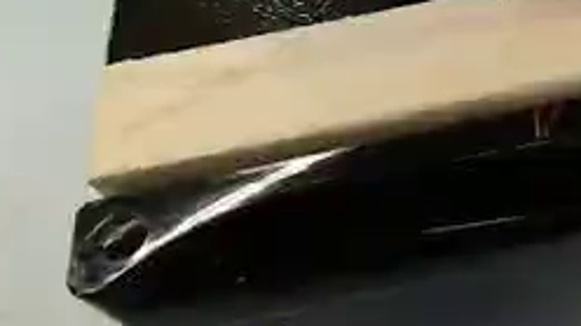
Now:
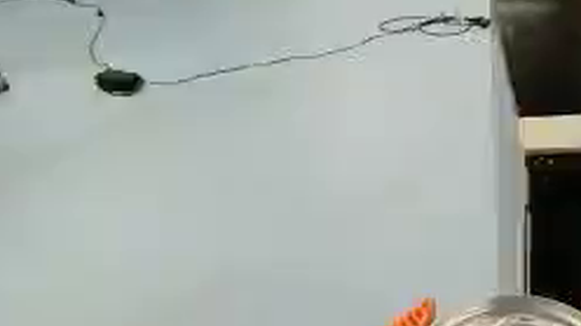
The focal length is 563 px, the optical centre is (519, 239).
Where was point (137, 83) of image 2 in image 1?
out of view
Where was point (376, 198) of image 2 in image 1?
hidden
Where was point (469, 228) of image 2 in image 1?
hidden
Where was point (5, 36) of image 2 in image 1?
out of view
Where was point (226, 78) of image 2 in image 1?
out of view
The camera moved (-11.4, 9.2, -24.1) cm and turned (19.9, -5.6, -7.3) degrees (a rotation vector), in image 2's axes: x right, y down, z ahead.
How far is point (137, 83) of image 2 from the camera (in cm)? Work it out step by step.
Match in image 1: out of view, so can't triangulate
Estimated depth ≈ 224.2 cm
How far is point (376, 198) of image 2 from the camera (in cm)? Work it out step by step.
Match in image 1: hidden, so can't triangulate
Estimated depth ≈ 168.3 cm
